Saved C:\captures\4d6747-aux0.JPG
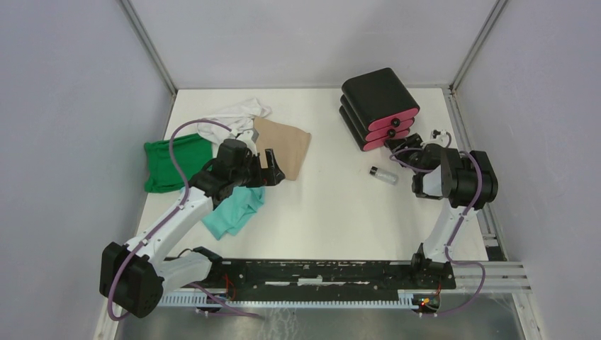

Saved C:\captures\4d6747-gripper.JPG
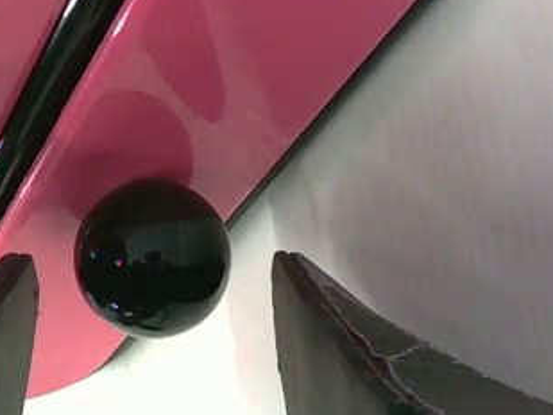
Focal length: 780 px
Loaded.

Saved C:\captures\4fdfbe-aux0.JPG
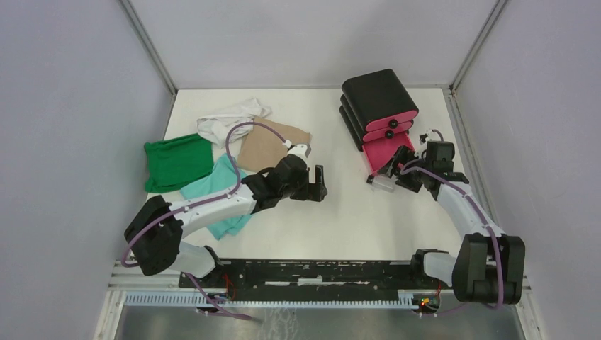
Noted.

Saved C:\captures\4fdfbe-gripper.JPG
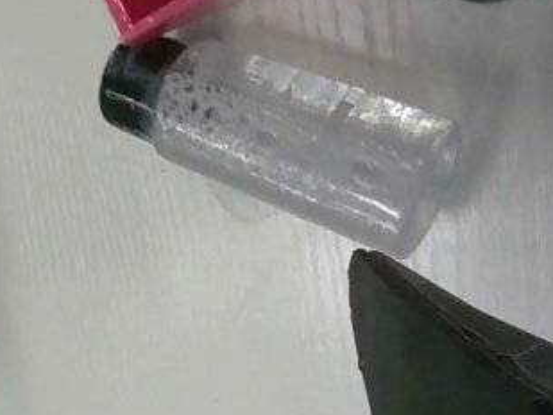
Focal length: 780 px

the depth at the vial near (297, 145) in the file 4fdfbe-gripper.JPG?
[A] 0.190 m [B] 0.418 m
A
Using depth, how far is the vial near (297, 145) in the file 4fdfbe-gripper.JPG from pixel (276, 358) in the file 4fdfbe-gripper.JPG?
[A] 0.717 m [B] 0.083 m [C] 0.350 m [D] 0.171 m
B
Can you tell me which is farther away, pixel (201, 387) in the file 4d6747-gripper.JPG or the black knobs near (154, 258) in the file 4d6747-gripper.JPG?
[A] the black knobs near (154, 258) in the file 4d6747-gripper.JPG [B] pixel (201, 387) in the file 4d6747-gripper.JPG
B
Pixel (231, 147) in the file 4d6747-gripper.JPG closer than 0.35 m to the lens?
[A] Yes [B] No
A
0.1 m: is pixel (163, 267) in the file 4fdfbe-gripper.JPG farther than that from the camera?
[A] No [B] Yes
B
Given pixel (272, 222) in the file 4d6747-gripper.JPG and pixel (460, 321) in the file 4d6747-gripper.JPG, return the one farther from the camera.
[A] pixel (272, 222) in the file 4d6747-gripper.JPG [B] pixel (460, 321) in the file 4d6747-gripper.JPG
A
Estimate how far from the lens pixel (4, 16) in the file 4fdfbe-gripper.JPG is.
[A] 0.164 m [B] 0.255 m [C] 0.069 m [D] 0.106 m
B
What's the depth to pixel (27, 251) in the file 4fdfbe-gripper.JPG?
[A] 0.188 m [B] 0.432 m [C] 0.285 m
C
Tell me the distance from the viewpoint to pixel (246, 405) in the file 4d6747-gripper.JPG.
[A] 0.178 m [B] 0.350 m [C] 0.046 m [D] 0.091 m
A
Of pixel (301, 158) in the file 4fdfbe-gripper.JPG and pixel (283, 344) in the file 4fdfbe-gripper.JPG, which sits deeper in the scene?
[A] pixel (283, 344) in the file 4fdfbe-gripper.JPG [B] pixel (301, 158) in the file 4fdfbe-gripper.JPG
A
